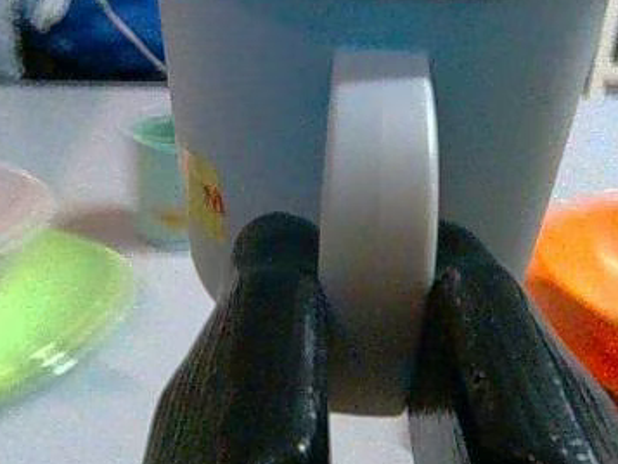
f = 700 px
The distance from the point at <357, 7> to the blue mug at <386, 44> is 0.2 inches.
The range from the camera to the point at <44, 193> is 14.4 inches.
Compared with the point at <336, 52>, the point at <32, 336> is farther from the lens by 10.6 inches.
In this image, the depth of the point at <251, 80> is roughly 3.7 inches.
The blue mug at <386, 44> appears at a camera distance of 3.3 inches.
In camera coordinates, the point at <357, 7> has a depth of 3.2 inches.
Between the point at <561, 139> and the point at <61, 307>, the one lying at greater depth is the point at <61, 307>.
